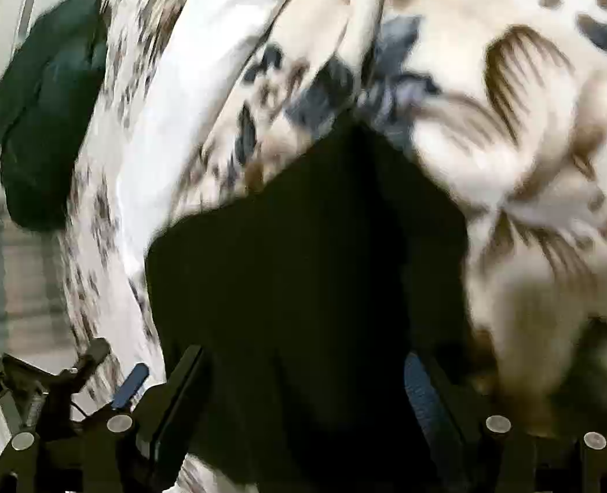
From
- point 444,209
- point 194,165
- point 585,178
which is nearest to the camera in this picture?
point 585,178

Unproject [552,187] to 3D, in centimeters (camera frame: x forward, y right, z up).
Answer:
(15.7, 13.6, 3.3)

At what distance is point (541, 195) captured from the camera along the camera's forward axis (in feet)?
0.534

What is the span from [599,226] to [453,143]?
10.4 cm

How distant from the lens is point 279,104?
0.333m

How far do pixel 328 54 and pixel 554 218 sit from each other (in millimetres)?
229

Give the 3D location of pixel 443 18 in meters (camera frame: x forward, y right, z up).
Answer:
(0.198, 0.098, 0.162)

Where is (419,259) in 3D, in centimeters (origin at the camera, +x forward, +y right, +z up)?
(21.8, 7.4, -0.8)

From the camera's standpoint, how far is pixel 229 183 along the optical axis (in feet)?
1.313

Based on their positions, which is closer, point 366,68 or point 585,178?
point 585,178

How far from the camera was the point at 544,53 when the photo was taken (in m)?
0.150

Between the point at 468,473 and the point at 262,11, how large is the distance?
41.1 centimetres

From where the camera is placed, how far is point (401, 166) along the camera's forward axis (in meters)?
0.227

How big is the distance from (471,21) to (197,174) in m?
0.372

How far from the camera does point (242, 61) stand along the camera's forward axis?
1.188 feet

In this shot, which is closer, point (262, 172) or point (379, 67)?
point (379, 67)

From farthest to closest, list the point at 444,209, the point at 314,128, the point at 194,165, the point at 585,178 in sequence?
the point at 194,165, the point at 314,128, the point at 444,209, the point at 585,178

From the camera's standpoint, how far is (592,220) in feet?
0.462

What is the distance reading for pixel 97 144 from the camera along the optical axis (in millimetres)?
965

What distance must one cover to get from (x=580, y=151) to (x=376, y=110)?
0.153 meters

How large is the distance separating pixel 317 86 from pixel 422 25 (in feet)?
0.373

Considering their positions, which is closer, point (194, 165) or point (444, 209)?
point (444, 209)

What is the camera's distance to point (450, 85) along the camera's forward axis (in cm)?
20.2
